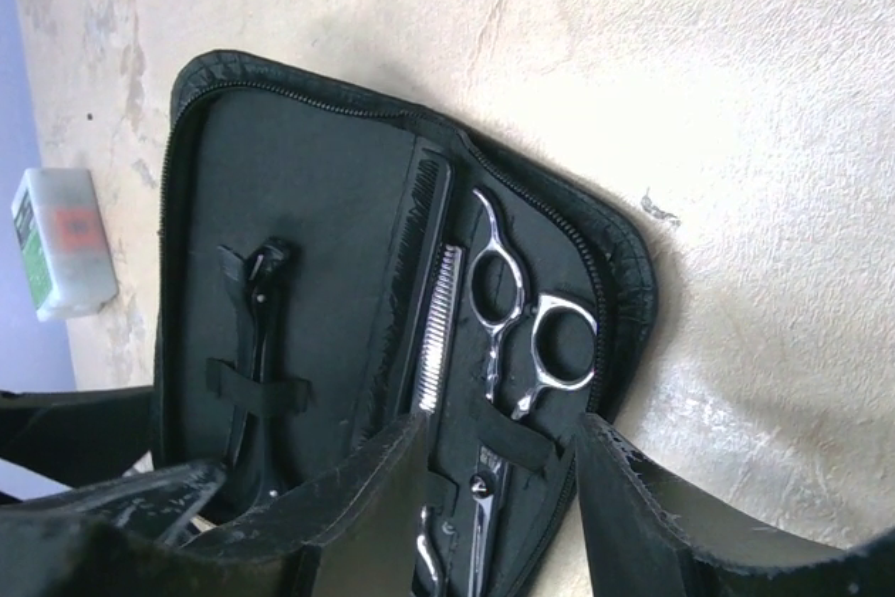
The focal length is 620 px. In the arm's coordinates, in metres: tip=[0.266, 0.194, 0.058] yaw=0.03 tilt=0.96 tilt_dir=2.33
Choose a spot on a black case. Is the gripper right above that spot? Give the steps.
Black case: pixel (316, 164)
Going straight down, the gripper lands at: (594, 398)
Offset right in the picture ≈ -0.113 m
Offset up in the picture ≈ 0.071 m
Picture right, in the arm's axes = (cos(yaw), sin(yaw)) = (cos(0.03), sin(0.03)) = (1.000, 0.030)
Picture up, in the arm's axes = (-sin(yaw), cos(yaw)) = (-0.030, 1.000)
Move = offset right × picture right + offset up × picture up = -0.113 × (1.000, 0.030) + 0.071 × (-0.030, 1.000) = (-0.115, 0.068) m
Goal = tip + move = (0.266, 0.194) + (-0.115, 0.068) = (0.151, 0.262) m
Length of the move = √((-0.115)² + 0.068²) = 0.134 m
Lined up (within 0.02 m)? 0.134 ≥ 0.02, so no
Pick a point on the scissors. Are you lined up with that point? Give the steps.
Scissors: pixel (487, 483)
Going straight down, the gripper lands at: (594, 398)
Offset right in the picture ≈ -0.044 m
Offset up in the picture ≈ -0.039 m
Picture right, in the arm's axes = (cos(yaw), sin(yaw)) = (cos(0.03), sin(0.03)) = (1.000, 0.030)
Picture up, in the arm's axes = (-sin(yaw), cos(yaw)) = (-0.030, 1.000)
Move = offset right × picture right + offset up × picture up = -0.044 × (1.000, 0.030) + (-0.039) × (-0.030, 1.000) = (-0.043, -0.040) m
Goal = tip + move = (0.266, 0.194) + (-0.043, -0.040) = (0.223, 0.154) m
Length of the move = √((-0.043)² + (-0.040)²) = 0.059 m
Lined up (within 0.02 m)? 0.059 ≥ 0.02, so no
